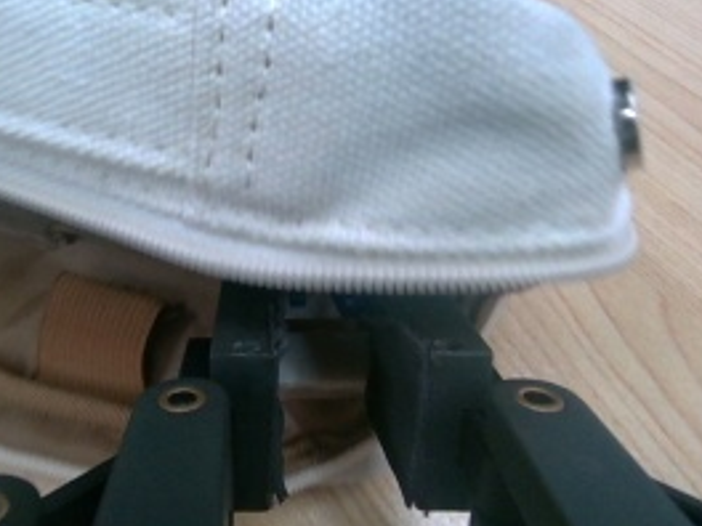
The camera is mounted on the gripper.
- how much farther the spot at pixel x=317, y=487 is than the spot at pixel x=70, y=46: 0.047 m
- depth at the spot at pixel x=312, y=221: 0.066 m
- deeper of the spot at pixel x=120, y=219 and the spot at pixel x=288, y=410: the spot at pixel x=288, y=410
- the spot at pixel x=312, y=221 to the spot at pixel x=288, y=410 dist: 0.043 m
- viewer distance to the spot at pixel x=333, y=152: 0.062 m
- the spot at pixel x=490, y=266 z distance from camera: 0.064 m
